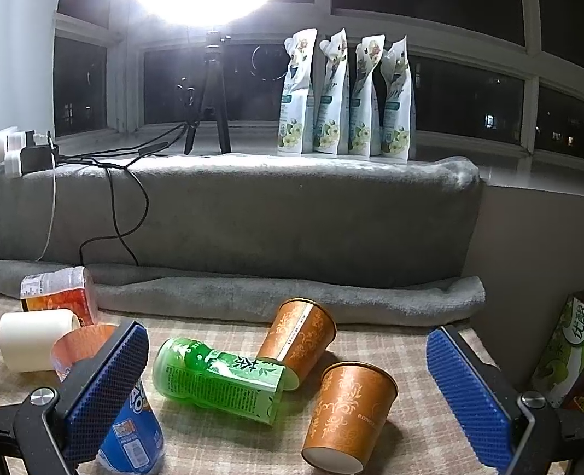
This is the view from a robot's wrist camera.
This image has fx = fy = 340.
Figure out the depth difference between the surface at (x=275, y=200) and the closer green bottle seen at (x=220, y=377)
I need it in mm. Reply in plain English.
The surface at (x=275, y=200) is 156 millimetres farther back.
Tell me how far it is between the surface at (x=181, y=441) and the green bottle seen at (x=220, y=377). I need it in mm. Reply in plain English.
Somewhere around 77 millimetres.
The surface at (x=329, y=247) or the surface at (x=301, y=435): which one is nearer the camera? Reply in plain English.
Looks like the surface at (x=301, y=435).
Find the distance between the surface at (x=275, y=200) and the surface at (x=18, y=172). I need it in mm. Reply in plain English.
Around 422 millimetres.
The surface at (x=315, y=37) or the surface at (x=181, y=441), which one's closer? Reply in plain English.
The surface at (x=181, y=441).
